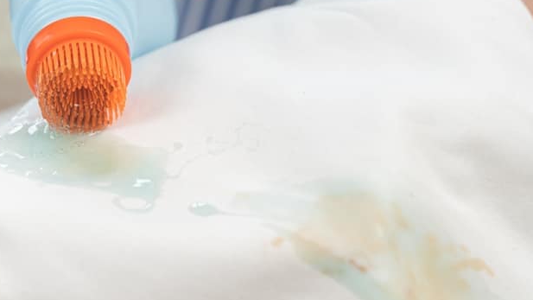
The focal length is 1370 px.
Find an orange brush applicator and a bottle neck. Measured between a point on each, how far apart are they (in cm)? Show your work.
Orange brush applicator: pixel (79, 73), depth ≈ 58.2 cm
Bottle neck: pixel (72, 7), depth ≈ 59.8 cm
Offset in the image plane ≈ 3.0 cm
Depth offset = 59.8 - 58.2 = 1.6 cm
Straight-line distance = √(offset in the image plane² + depth offset²) = √(3.0² + 1.6²) = 3.4 cm
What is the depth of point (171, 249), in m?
0.547
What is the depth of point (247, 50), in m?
0.633
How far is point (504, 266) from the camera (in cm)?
58.7
